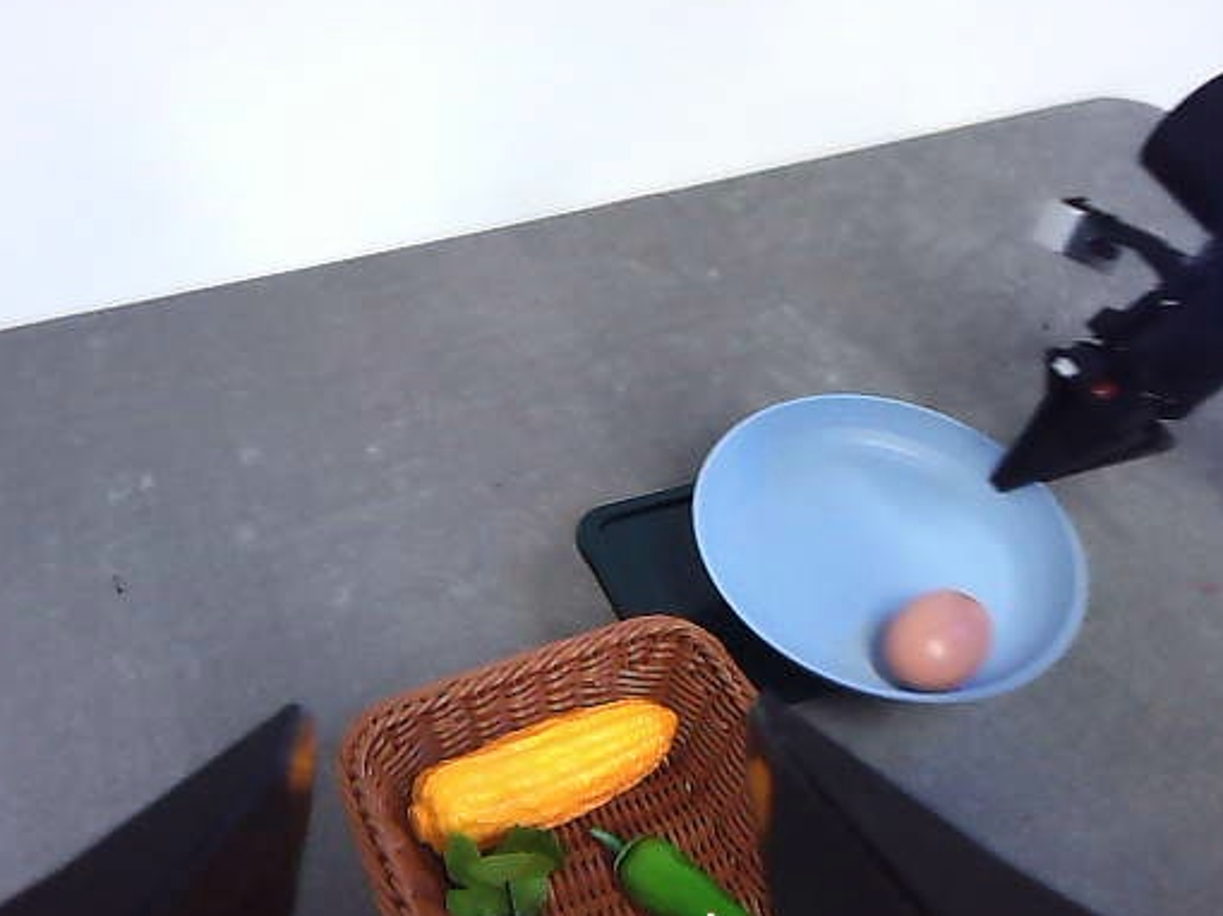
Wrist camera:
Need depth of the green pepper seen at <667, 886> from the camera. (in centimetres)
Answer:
47.5 centimetres or so.
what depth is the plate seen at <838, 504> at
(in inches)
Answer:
About 26.3 inches.
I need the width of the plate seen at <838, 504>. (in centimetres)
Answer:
It measures about 20.9 centimetres.
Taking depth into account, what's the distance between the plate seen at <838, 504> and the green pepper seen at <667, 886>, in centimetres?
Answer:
It comes to 28.0 centimetres.
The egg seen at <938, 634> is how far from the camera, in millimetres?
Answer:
Maybe 560 millimetres.
